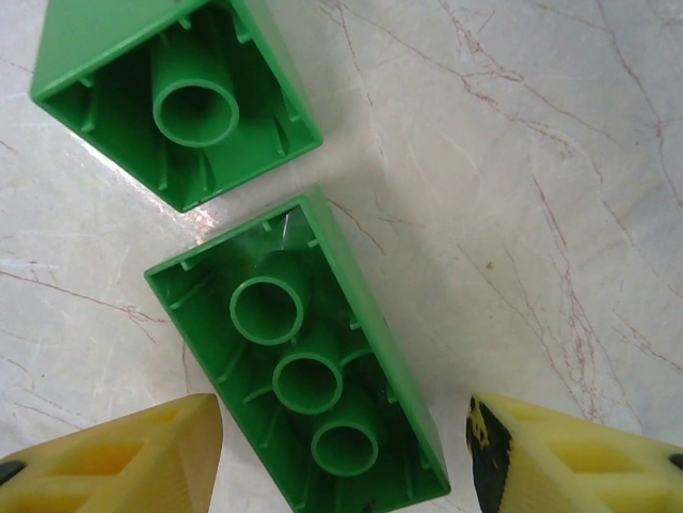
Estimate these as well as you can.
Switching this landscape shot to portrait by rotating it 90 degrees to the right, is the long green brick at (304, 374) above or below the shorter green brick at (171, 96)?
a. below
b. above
a
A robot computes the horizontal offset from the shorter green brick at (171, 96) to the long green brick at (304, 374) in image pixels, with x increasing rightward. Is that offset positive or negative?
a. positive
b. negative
a
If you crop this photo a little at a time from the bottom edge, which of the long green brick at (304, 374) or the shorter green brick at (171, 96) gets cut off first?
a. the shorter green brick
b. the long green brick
b
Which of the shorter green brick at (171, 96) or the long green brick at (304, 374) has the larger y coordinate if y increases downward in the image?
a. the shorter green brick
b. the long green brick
b
